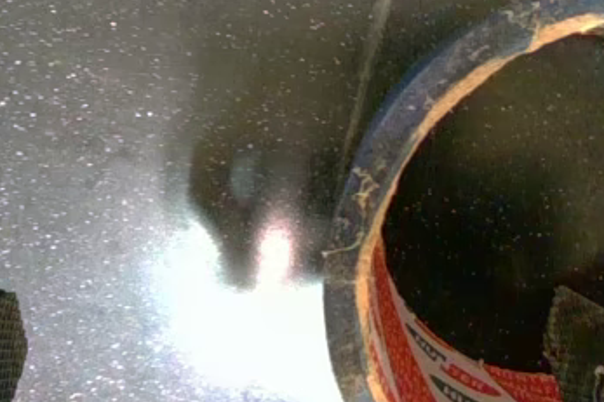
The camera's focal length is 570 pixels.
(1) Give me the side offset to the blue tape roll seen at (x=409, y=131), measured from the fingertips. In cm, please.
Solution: 1.7 cm to the right
